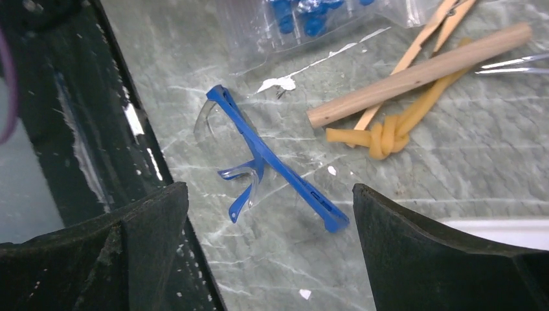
- Which is at a greater distance from the camera, pixel 77,33 or pixel 351,118?
- pixel 77,33
- Tell me the distance between pixel 170,210 and pixel 307,47. Use millimeters.
- 166 mm
- whether pixel 170,210 is farther from the viewer than pixel 307,47
Reply YES or NO.
- NO
